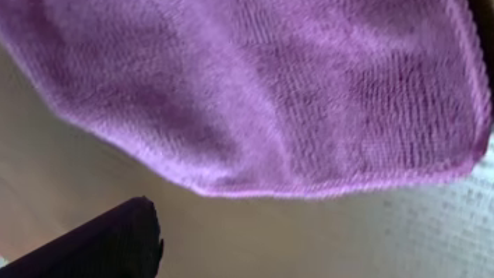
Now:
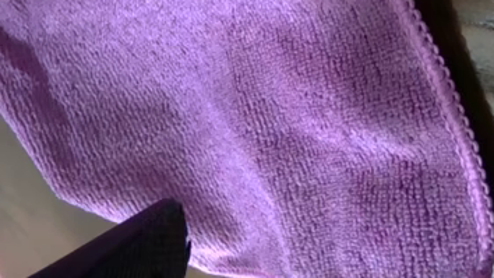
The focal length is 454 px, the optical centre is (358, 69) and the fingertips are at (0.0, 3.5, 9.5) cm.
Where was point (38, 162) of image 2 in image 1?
[36, 81]
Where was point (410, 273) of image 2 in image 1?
[409, 157]
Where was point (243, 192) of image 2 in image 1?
[242, 110]
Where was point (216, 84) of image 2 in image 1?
out of view
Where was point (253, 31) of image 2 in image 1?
out of view
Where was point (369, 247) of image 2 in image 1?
[369, 139]
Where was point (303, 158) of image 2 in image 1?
[304, 64]
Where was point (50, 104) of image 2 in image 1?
[46, 24]
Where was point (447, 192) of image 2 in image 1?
[445, 78]
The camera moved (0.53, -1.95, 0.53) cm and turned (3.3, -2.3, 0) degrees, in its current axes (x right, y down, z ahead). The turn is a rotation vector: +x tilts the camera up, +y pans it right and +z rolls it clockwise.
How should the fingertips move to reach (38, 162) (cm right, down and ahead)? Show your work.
In image 1: (36, 81)
Lens distortion: small
Corrected for the turn = (36, 81) rotated by (-3.3, 2.3, 0) degrees = (62, 107)
Shift in y = 107 − 162 = -55 px
Pixels from centre = 107 − 69 = 38 px
Depth = (focal length × move down − pixels from centre × move ahead) ÷ shift = (454 × (-1.95) − 38 × 0.53) ÷ (-55) = (-885.3 − 20.14) ÷ (-55) = -905.44 ÷ (-55) = 16.5 cm
Right of the camera ≈ -11.8 cm
Down from the camera ≈ 3.4 cm
From the fingertips = (right, down, depth) − fingertips = (-11.8, 3.4, 16.5) − (0.0, 3.5, 9.5) = (-11.8, -0.1, 7.0) cm
If I closed now, would that point be between the fingertips? no
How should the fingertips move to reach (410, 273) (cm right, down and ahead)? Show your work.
In image 1: (409, 157)
Lens distortion: small
Corrected for the turn = (409, 157) rotated by (-3.3, 2.3, 0) degrees = (428, 185)
Shift in y = 185 − 273 = -88 px
Pixels from centre = 185 − 69 = 116 px
Depth = (focal length × move down − pixels from centre × move ahead) ÷ shift = (454 × (-1.95) − 116 × 0.53) ÷ (-88) = (-885.3 − 61.48) ÷ (-88) = -946.78 ÷ (-88) = 10.8 cm
Right of the camera = (x − centre x) × depth ÷ focal length = (410 − 358) × 10.8 ÷ 454 = 1.2 cm
Down from the camera = (y − centre y) × depth ÷ focal length = (273 − 69) × 10.8 ÷ 454 = 4.9 cm
From the fingertips = (right, down, depth) − fingertips = (1.2, 4.9, 10.8) − (0.0, 3.5, 9.5) = (1.2, 1.4, 1.3) cm
If I closed now, would that point be between the fingertips? no
